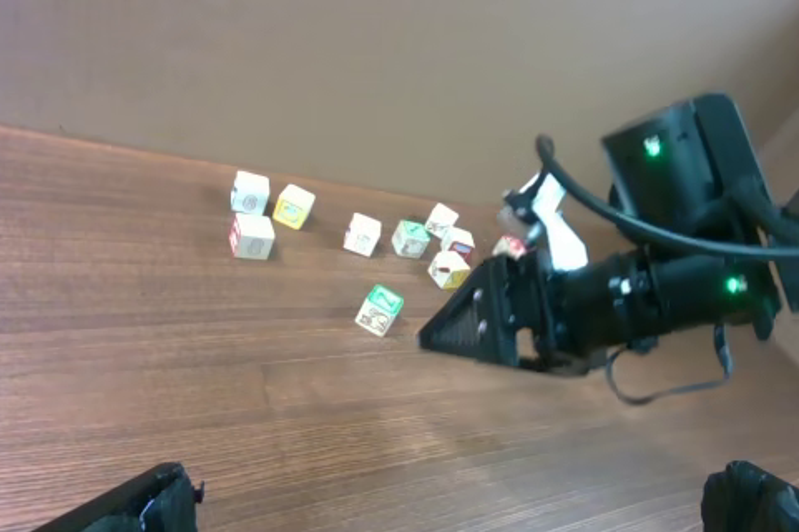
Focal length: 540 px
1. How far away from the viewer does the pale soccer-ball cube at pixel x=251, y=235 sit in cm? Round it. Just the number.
47
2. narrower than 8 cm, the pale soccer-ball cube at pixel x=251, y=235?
Yep.
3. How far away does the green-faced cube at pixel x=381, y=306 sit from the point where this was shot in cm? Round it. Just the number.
48
